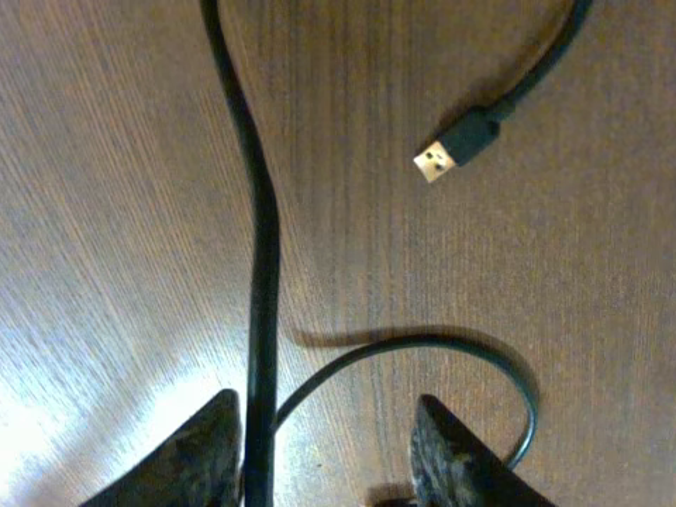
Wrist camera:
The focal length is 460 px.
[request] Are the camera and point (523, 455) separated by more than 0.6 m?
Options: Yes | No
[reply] No
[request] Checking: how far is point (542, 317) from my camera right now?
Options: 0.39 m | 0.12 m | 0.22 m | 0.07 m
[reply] 0.22 m
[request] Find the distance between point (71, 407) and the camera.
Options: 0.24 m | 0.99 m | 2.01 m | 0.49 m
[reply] 0.24 m
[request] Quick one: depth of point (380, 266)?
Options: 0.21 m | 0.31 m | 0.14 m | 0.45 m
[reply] 0.21 m
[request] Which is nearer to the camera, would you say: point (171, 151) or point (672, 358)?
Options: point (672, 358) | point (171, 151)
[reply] point (171, 151)
